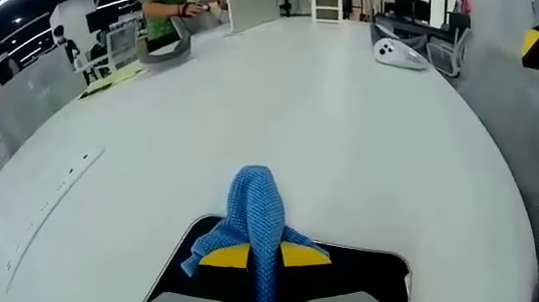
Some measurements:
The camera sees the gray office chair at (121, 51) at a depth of one hundred eighty-six centimetres.
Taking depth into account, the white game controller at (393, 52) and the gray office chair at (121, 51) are two hundred fifty-seven centimetres apart.
